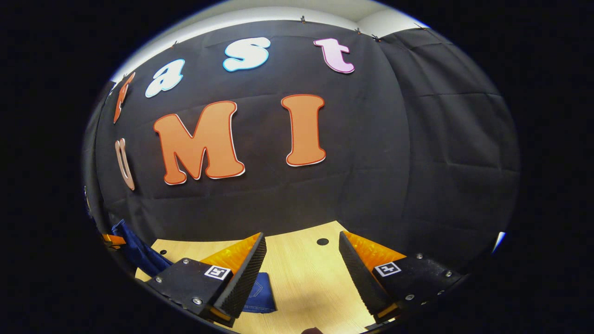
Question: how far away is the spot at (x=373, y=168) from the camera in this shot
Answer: roughly 65 centimetres

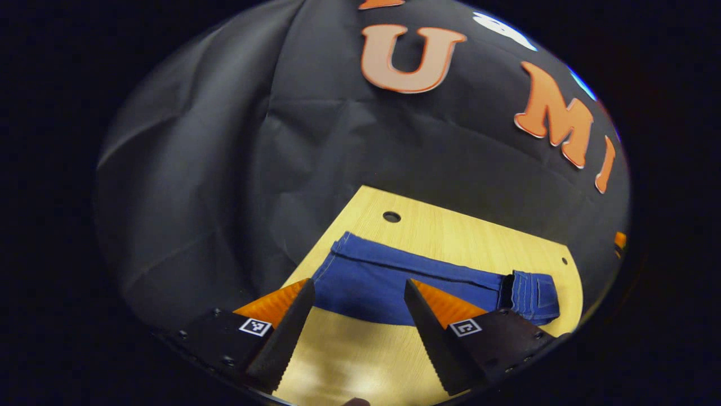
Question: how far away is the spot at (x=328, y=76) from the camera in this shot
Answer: roughly 35 centimetres

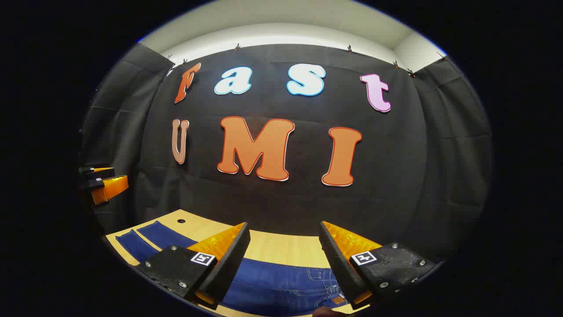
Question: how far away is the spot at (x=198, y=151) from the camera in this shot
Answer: roughly 66 centimetres

